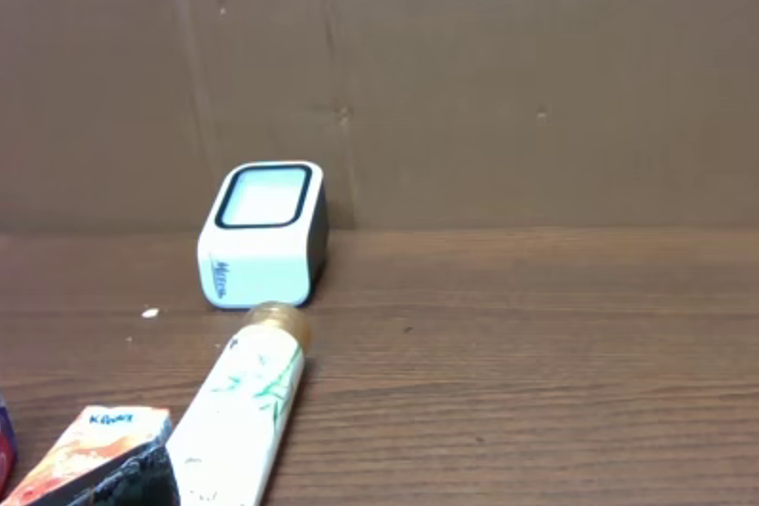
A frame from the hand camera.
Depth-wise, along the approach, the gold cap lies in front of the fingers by 29.4 centimetres.
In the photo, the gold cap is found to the left of the gripper.
